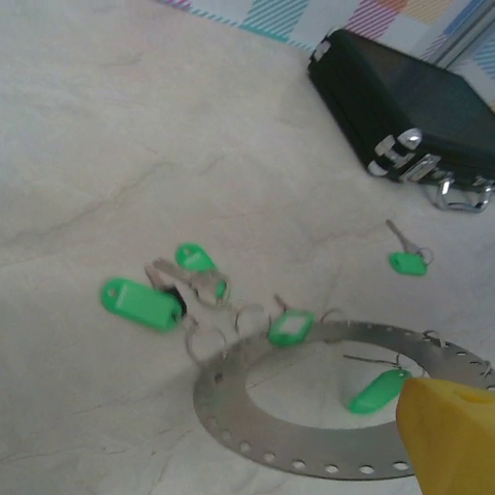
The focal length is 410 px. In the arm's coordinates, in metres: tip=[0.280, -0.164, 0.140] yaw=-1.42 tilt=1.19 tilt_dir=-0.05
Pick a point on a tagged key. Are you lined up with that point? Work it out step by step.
Tagged key: at (291, 327)
Where the gripper would land if it went straight down: (74, 487)
Error right in the image: about 0.124 m
Error up in the image: about 0.098 m
Image right, in the arm's axes = (cos(yaw), sin(yaw)) = (cos(-1.42), sin(-1.42)) = (0.150, -0.989)
Image up, in the arm's axes = (-sin(yaw), cos(yaw)) = (0.989, 0.150)
Move = error right * image right + error up * image up = 0.124 * (0.150, -0.989) + 0.098 * (0.989, 0.150) = (0.116, -0.108) m
Target = tip + move = (0.280, -0.164) + (0.116, -0.108) = (0.396, -0.272) m
Distance to move = sqrt(0.116^2 + (-0.108)^2) = 0.158 m
Lined up (within 0.02 m)? 0.158 >= 0.02, so no
